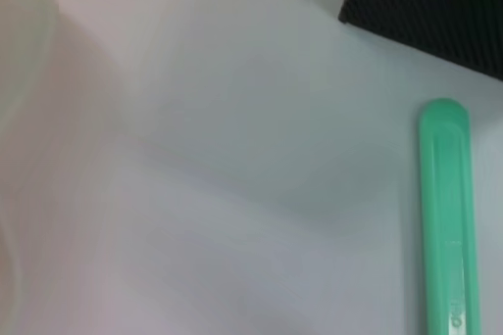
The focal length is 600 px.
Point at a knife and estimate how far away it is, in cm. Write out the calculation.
Location: (448, 220)
Edges: (421, 230), (473, 228)
Size in the image = √((473 - 421)² + (230 - 228)²) = 52 px
Physical size ≈ 1.7 cm
Distance = focal length × physical size / size in the image = 600 × 1.7 / 52 = 19.6 cm
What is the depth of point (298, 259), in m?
0.191
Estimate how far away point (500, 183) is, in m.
0.204
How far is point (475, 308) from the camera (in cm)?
18.9
